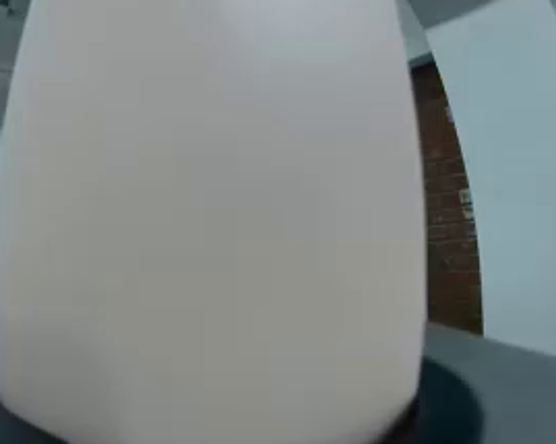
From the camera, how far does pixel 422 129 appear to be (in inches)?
48.72

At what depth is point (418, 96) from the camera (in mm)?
1221

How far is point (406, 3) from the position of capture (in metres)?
1.036

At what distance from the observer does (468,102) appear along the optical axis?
94.7cm

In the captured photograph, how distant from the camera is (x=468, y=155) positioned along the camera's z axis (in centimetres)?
98.2
